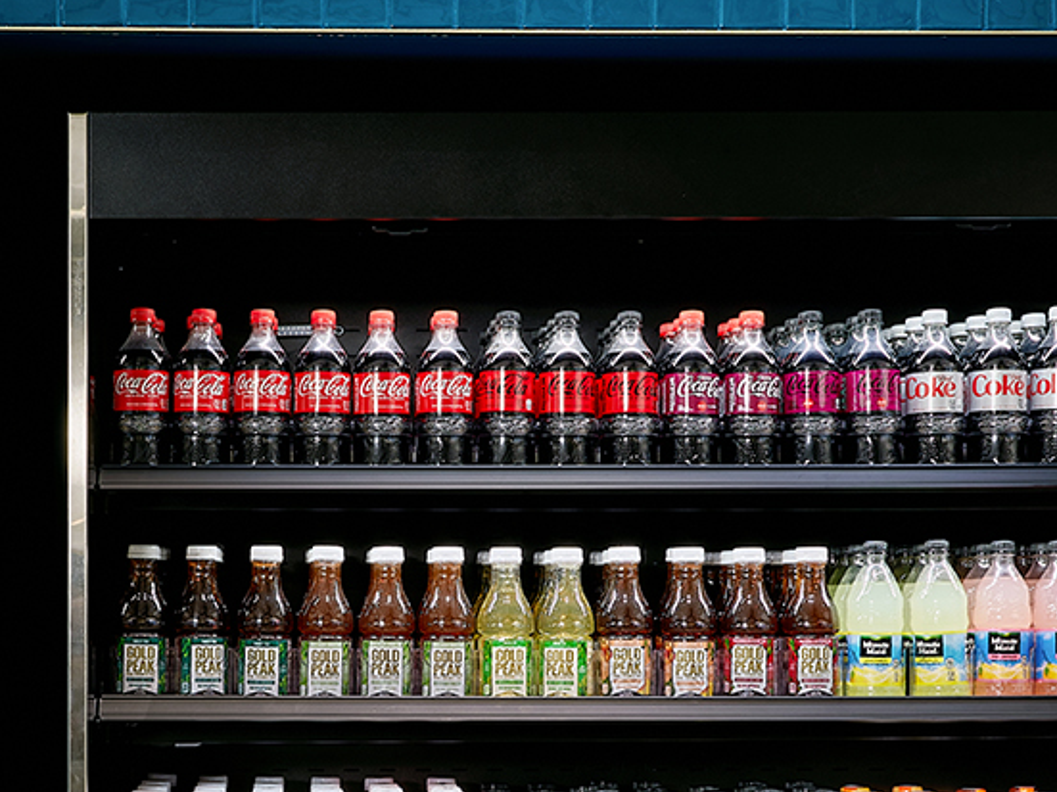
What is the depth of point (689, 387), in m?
2.953
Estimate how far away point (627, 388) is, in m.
2.945
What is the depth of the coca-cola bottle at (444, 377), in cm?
293.2
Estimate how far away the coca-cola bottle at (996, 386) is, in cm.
294.5
